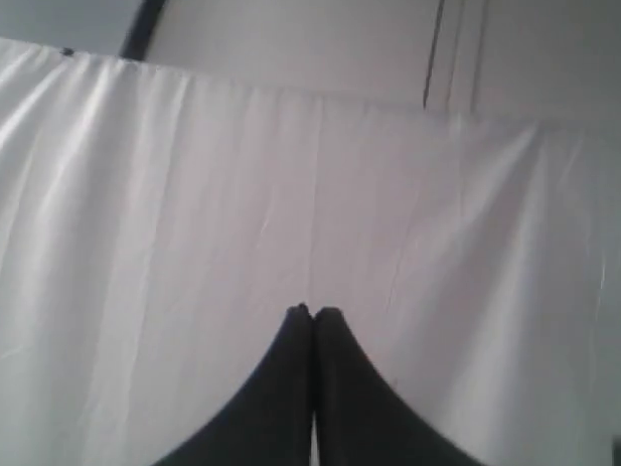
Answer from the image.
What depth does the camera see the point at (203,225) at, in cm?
Depth: 45.8 centimeters.

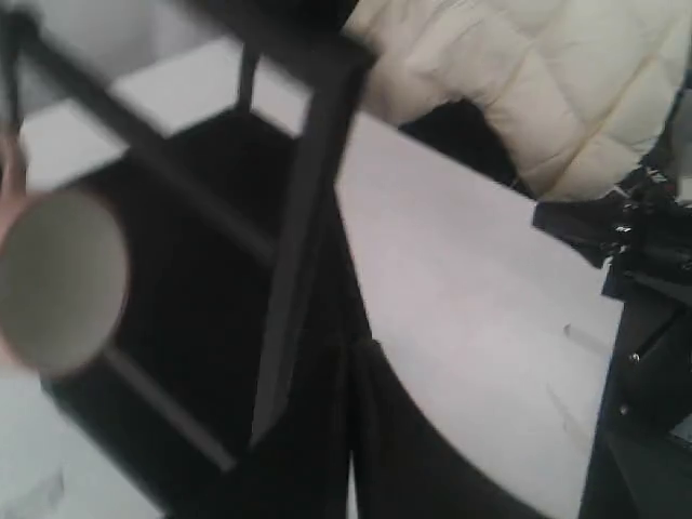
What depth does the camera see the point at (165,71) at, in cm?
Depth: 85.9 centimeters.

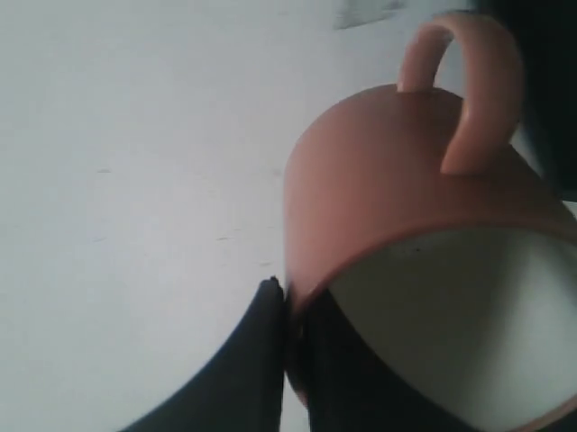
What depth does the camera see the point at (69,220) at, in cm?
Depth: 34.9 centimeters.

